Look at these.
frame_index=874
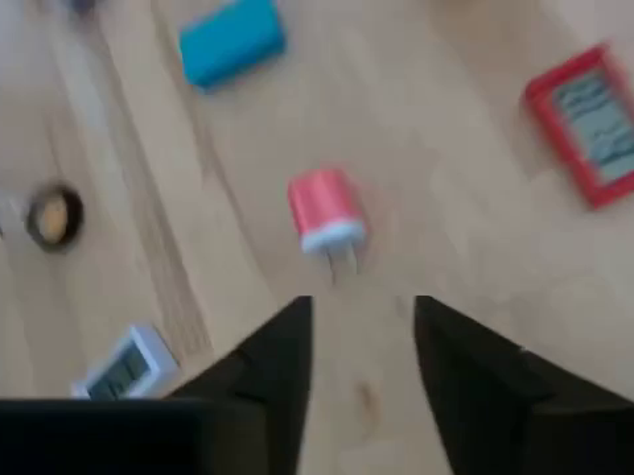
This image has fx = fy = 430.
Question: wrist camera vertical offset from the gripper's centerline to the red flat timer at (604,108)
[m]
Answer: Approximately 0.045 metres up.

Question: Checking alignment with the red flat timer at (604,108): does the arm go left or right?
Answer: The answer is right.

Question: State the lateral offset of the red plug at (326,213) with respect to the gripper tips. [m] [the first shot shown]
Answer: Just about 0.009 metres left.

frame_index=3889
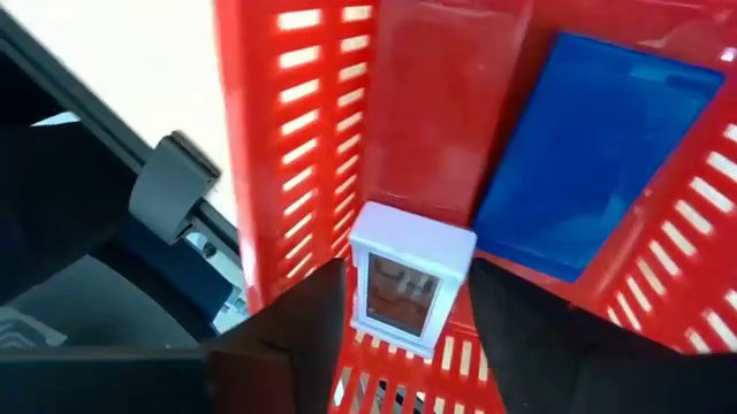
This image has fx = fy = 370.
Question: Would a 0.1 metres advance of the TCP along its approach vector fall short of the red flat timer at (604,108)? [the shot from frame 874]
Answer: nope

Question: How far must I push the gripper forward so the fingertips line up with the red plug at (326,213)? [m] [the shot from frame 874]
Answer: Close to 0.089 metres.

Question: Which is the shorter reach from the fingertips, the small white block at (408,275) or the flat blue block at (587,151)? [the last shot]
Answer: Go with the small white block.

